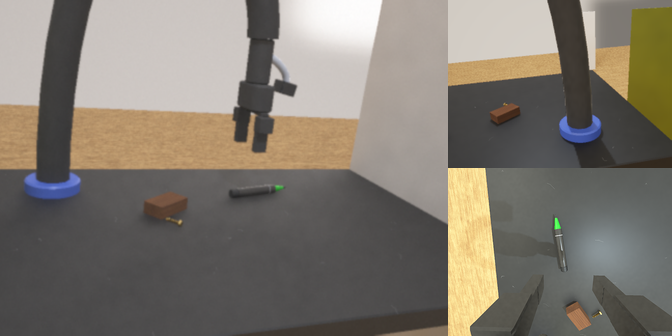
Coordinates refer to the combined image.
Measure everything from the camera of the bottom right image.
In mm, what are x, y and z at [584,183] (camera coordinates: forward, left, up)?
(164, -50, 142)

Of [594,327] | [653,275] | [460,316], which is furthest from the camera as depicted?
[460,316]

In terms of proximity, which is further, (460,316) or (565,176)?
(460,316)

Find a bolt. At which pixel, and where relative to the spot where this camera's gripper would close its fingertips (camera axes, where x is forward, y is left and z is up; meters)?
(597, 314), offset (0.123, -0.096, -0.138)

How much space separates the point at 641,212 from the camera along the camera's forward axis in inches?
6.96

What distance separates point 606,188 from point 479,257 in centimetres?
130.9

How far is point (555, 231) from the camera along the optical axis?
17.0 cm

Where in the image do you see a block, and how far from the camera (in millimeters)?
(578, 316), 210 millimeters

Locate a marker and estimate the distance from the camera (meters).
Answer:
(560, 246), 0.174 meters

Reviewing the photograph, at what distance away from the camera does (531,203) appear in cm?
17.1

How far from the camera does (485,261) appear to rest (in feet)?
3.105

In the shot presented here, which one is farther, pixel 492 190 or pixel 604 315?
pixel 604 315

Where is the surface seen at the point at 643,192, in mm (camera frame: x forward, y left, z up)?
(169, -177, 125)

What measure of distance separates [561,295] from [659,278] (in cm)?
26.4

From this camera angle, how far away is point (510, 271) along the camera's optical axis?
20.4cm

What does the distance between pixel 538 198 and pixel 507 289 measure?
23.8 centimetres

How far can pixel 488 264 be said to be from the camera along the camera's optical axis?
955 millimetres

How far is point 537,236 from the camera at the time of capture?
18.6 centimetres

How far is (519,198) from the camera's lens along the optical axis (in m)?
0.169

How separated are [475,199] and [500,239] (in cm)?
107.3
